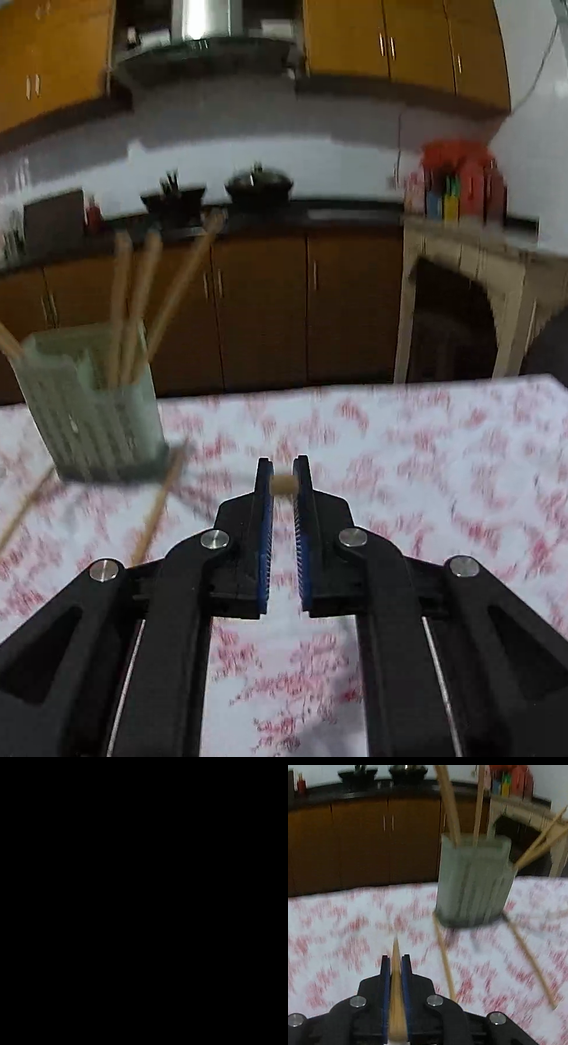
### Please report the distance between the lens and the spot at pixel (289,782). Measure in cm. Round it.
125

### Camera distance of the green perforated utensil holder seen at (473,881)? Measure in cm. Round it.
30

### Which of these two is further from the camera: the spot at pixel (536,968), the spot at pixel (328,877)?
spot at pixel (328,877)

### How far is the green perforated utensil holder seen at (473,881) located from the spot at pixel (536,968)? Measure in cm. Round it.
18

